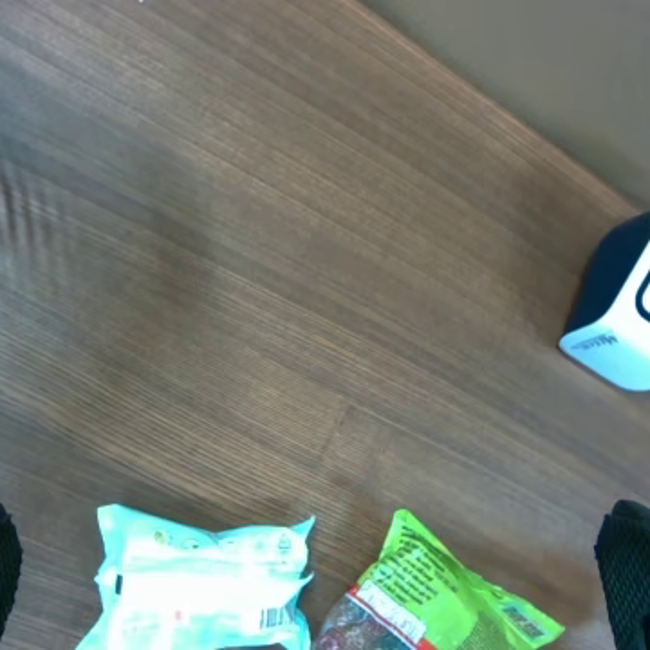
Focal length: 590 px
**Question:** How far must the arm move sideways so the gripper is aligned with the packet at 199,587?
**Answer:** It comes to 2.4in left.

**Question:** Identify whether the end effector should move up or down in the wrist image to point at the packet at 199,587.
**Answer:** Camera frame says down.

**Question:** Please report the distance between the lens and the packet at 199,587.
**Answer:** About 12.3in from the camera.

